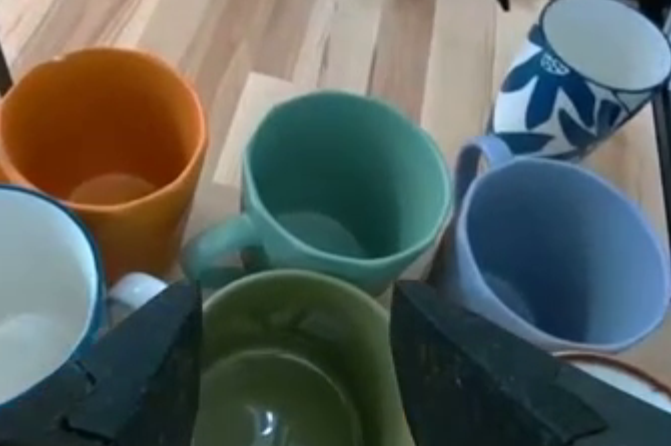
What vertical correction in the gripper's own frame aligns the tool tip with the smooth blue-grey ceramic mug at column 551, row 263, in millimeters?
The up/down move of the end effector in its own frame that lines it up with the smooth blue-grey ceramic mug at column 551, row 263 is 80mm down.
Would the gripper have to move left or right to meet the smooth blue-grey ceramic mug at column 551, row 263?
Horizontally, the smooth blue-grey ceramic mug at column 551, row 263 is offset from the gripper to the right.
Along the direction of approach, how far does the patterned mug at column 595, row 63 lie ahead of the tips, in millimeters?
Along where the gripper points, the separation between its tips and the patterned mug at column 595, row 63 is 291mm.
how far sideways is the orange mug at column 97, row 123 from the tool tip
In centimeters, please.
Compared with the fingertips, the orange mug at column 97, row 123 sits off to the side by 8.3cm to the left.
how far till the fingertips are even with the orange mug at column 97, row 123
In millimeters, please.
The approach-axis offset between the TCP and the orange mug at column 97, row 123 is 210mm.
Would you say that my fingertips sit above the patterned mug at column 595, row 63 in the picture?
No.
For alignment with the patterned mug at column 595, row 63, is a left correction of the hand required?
no
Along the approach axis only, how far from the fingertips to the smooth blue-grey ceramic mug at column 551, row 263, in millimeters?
The gripper's remaining advance to be level with the smooth blue-grey ceramic mug at column 551, row 263 is 184mm.
